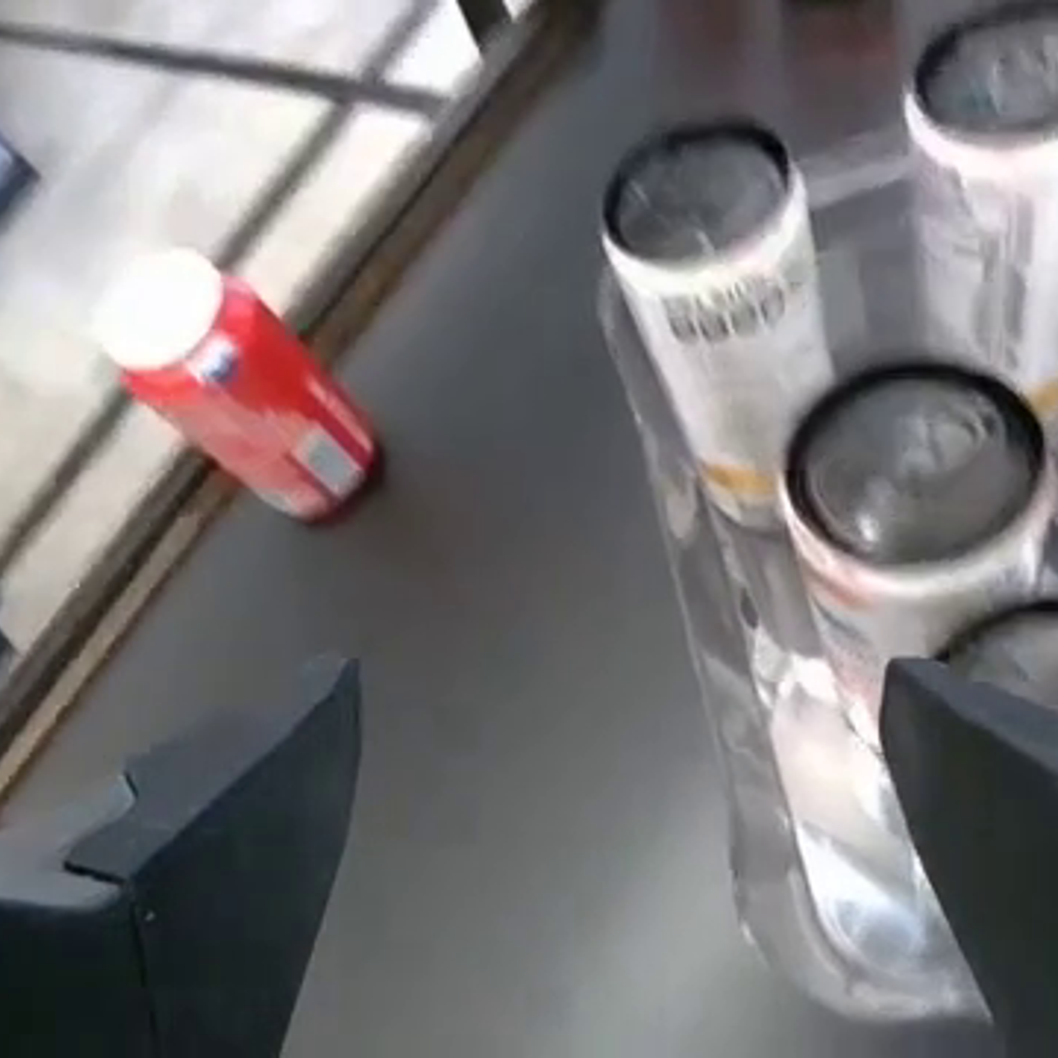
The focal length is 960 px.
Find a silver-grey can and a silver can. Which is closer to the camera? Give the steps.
Silver-grey can: at (921, 504), depth: about 20.4 cm
Silver can: at (706, 201), depth: about 26.3 cm
Compare the depths: 20.4 < 26.3
Answer: silver-grey can
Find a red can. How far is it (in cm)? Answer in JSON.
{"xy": [216, 365], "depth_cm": 37.6}
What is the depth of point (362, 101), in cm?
223.5
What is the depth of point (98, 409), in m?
2.000
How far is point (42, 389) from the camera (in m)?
2.112
